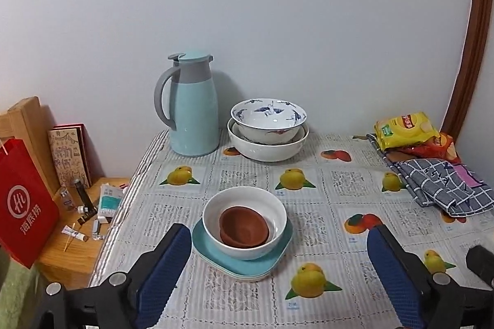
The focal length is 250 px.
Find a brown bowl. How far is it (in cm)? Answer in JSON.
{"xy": [243, 228], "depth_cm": 35.8}
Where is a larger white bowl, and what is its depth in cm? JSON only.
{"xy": [259, 152], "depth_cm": 53.6}
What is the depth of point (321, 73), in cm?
65.2
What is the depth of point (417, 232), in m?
0.44
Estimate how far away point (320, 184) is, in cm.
53.7
